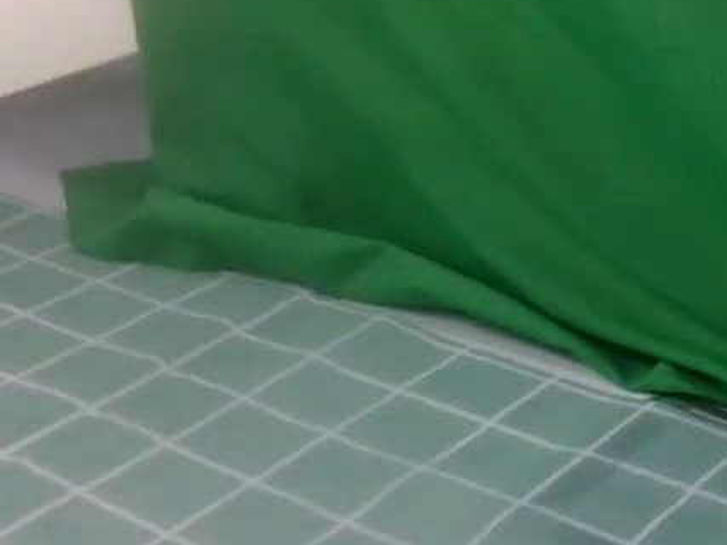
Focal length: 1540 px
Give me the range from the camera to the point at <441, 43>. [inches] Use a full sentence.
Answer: From the viewpoint of this photo, the point at <441, 43> is 25.3 inches away.
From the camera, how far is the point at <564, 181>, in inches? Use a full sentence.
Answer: The point at <564, 181> appears at a camera distance of 24.5 inches.
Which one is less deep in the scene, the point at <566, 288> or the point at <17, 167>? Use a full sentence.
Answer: Comparing the point at <566, 288> with the point at <17, 167>, the nearer to the camera is the point at <566, 288>.
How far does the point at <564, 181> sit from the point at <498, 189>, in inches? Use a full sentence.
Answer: As the crow flies, the point at <498, 189> to the point at <564, 181> is 1.5 inches.
